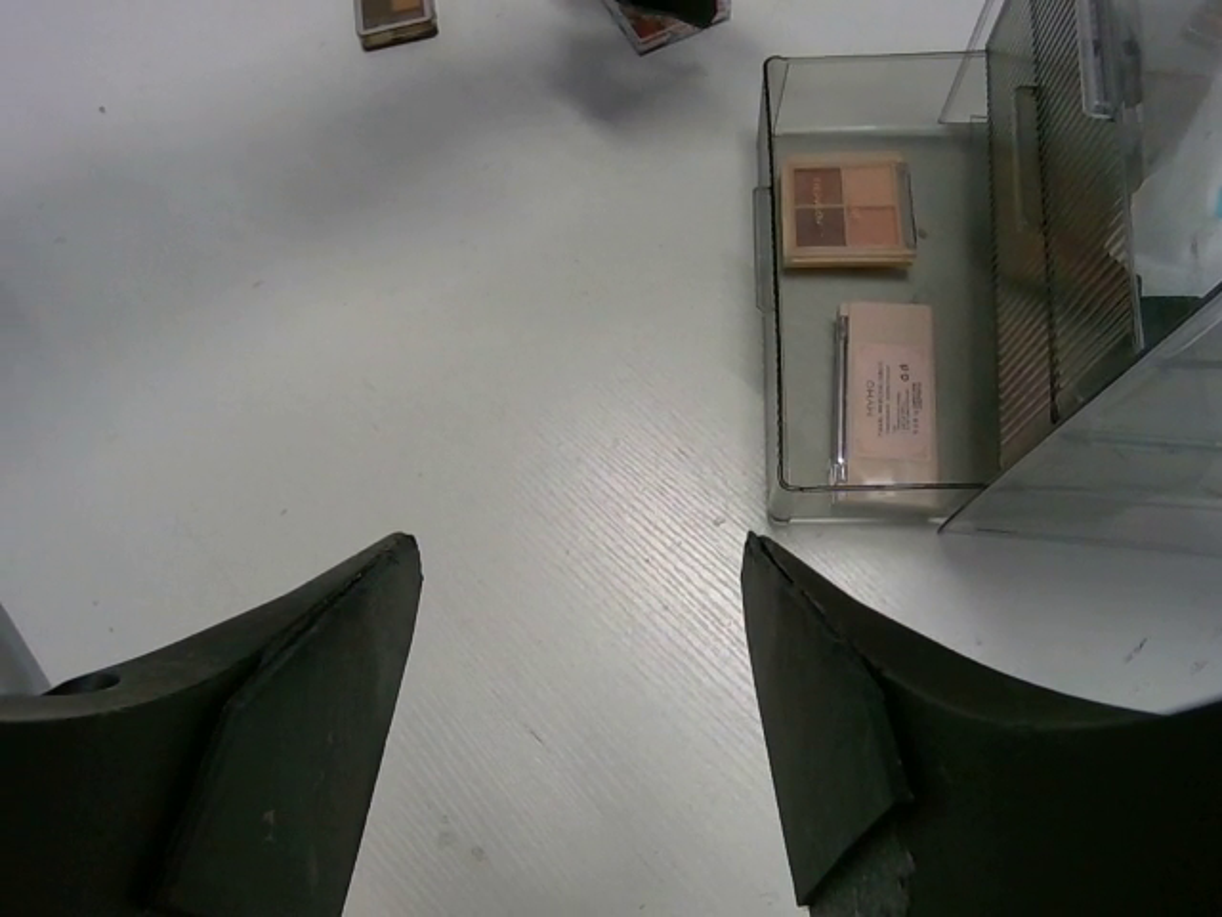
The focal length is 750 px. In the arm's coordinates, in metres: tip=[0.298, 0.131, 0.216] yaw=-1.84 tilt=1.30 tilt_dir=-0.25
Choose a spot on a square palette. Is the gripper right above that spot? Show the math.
Square palette: pixel (846, 205)
Going straight down, the gripper lands at: (630, 686)
Error right in the image ≈ 0.116 m
Error up in the image ≈ 0.236 m
Image right, in the arm's axes = (cos(yaw), sin(yaw)) = (cos(-1.84), sin(-1.84)) = (-0.266, -0.964)
Image up, in the arm's axes = (-sin(yaw), cos(yaw)) = (0.964, -0.266)
Move = error right × image right + error up × image up = 0.116 × (-0.266, -0.964) + 0.236 × (0.964, -0.266) = (0.197, -0.175) m
New position = tip + move = (0.298, 0.131) + (0.197, -0.175) = (0.495, -0.044) m
Length of the move = √(0.197² + (-0.175)²) = 0.264 m
Lined up (within 0.02 m)? 0.264 ≥ 0.02, so no
